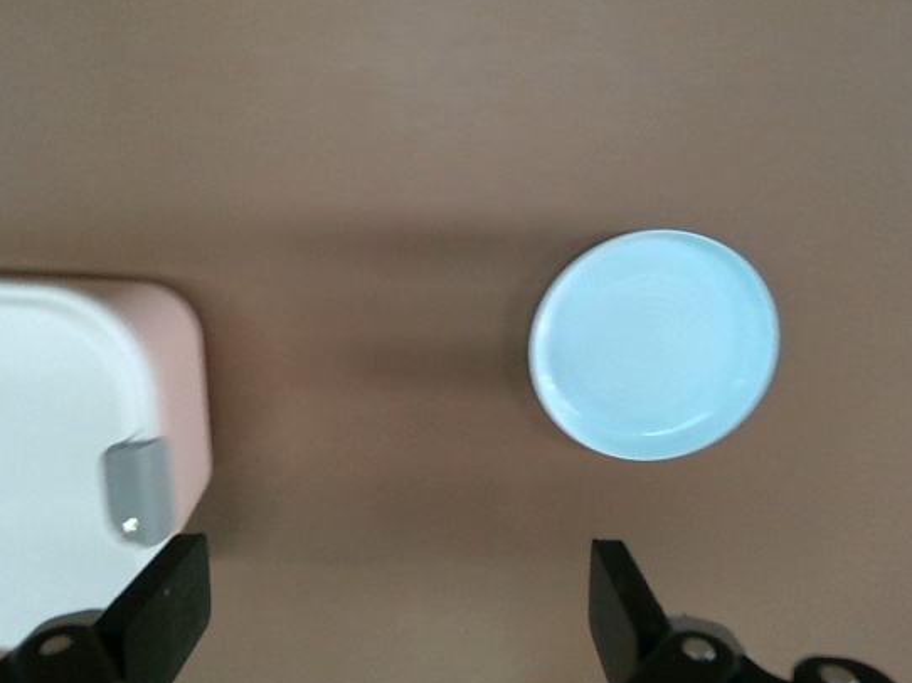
What's the z-distance of the light blue plate from the camera? Give it in inches. Round it. Write numbers in words. Twenty inches
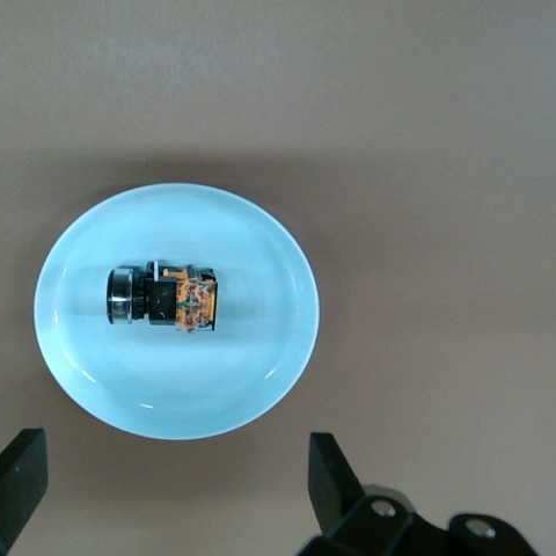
What's the z-distance of the light blue plate from the camera? Give it in inches. Round it. Write numbers in words. Thirteen inches
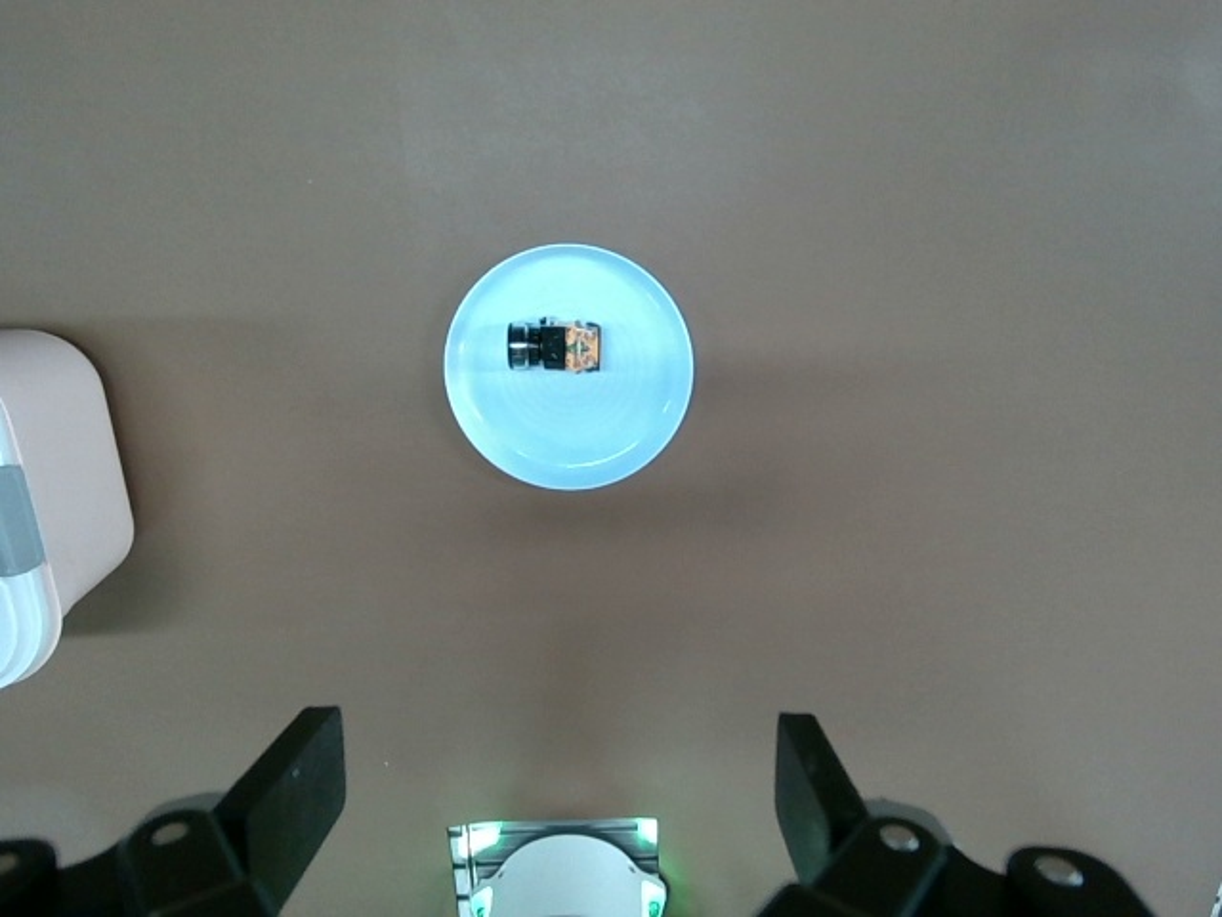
What's the z-distance of the light blue plate at column 562, row 430 from the camera? Give it in inches. Round it. Write numbers in words. Twenty-three inches
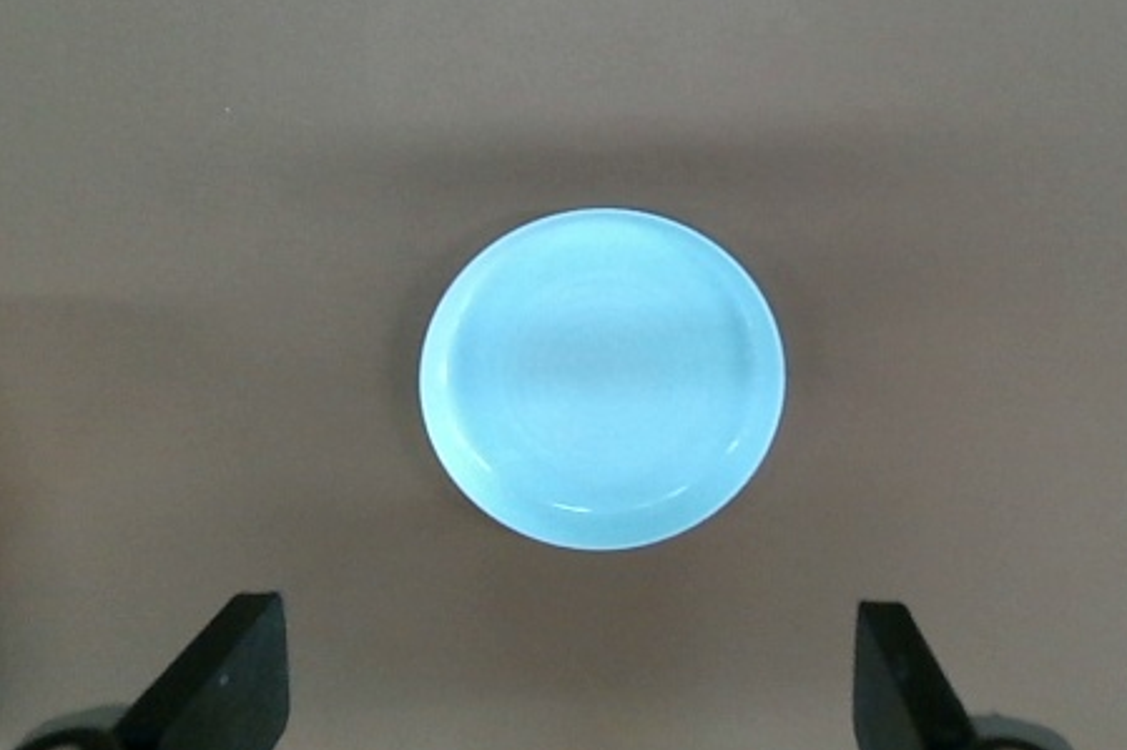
What's the z-distance of the light blue plate from the camera? Give it in inches. Round it. Write numbers in words. Twenty inches
